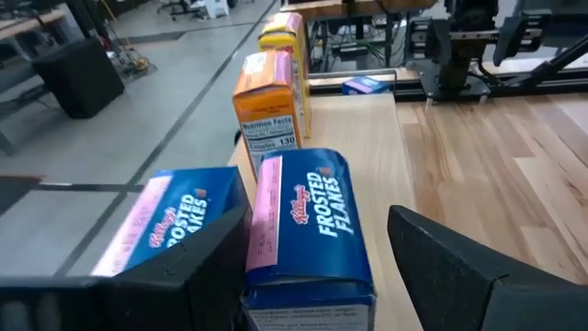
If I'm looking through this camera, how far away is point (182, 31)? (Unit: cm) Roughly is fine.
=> 478
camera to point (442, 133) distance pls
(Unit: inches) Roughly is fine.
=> 22
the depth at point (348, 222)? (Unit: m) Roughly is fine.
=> 0.10
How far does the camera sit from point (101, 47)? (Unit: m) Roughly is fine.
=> 2.89
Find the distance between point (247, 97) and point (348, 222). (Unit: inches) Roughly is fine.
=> 5
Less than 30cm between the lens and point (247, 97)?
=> Yes.
